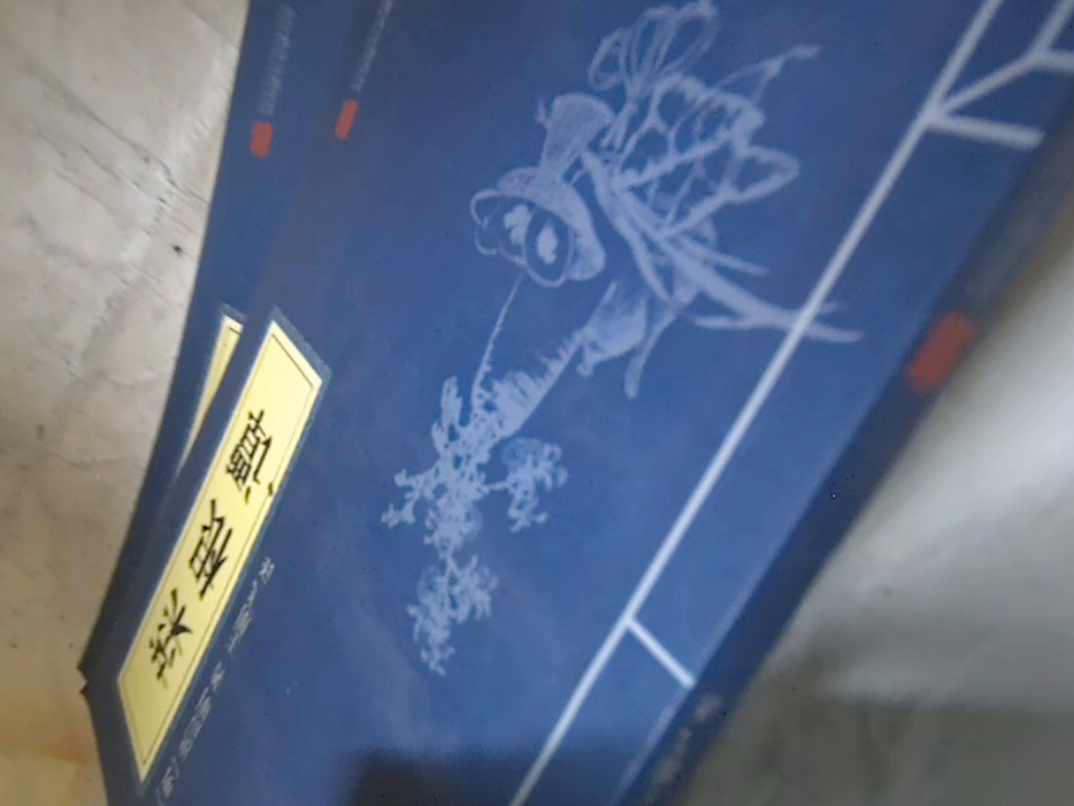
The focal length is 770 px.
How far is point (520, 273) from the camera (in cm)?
10.1
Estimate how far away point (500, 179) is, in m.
0.107
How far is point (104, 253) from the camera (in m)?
0.188
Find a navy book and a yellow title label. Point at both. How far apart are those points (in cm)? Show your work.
Navy book: pixel (699, 161), depth ≈ 8.0 cm
Yellow title label: pixel (278, 400), depth ≈ 14.9 cm
Difference across the image ≈ 6.0 cm
Depth difference = 14.9 - 8.0 = 6.9 cm
Straight-line distance = √(difference across the image² + depth difference²) = √(6.0² + 6.9²) = 9.1 cm
